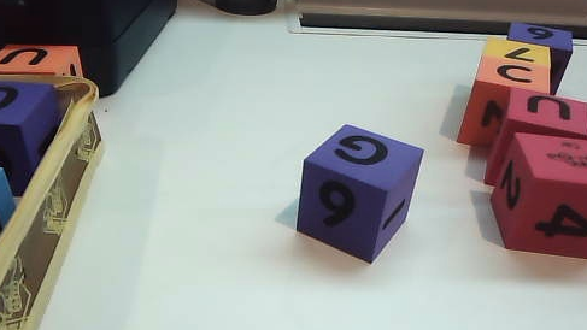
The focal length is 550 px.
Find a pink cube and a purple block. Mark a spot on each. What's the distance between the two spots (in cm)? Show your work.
Pink cube: pixel (562, 193), depth ≈ 29.4 cm
Purple block: pixel (358, 181), depth ≈ 28.1 cm
Offset across the image ≈ 11.1 cm
Depth offset = 29.4 - 28.1 = 1.3 cm
Total distance = sqrt(offset across the image^2 + depth offset^2) = sqrt(11.1^2 + 1.3^2) = 11.2 cm
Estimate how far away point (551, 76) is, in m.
0.460
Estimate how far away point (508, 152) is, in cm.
33.4
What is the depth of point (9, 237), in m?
0.236
